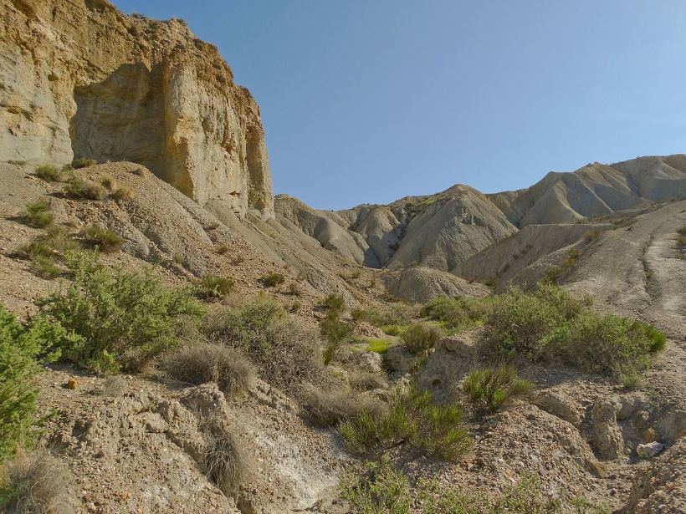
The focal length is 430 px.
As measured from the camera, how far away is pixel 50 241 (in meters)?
10.9

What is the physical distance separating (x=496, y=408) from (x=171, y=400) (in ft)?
14.7

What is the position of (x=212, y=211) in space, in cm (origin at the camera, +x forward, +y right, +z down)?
(2453, -737, -261)

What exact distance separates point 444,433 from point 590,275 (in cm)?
1492

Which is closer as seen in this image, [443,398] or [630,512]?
[630,512]

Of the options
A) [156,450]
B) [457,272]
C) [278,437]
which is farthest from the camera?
[457,272]

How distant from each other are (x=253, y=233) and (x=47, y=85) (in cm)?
1224

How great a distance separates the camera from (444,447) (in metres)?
5.29

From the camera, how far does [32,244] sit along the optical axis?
33.0 ft

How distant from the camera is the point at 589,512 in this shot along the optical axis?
13.4ft

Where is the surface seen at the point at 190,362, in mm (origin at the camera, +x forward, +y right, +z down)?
(5906, -2082, 1437)

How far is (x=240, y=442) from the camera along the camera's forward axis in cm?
480

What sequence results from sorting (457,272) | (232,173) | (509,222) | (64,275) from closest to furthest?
(64,275) → (232,173) → (457,272) → (509,222)

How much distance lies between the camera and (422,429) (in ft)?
18.7

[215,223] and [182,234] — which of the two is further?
[215,223]

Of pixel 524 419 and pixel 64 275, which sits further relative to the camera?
pixel 64 275

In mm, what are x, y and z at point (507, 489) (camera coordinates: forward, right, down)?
(4660, 1769, 2502)

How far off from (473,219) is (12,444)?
57.1m

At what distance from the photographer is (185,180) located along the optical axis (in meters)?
22.9

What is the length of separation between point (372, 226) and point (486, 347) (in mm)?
60679

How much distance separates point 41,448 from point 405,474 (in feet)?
12.0

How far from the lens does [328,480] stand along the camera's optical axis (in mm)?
5102

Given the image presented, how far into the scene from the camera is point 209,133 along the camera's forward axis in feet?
85.4
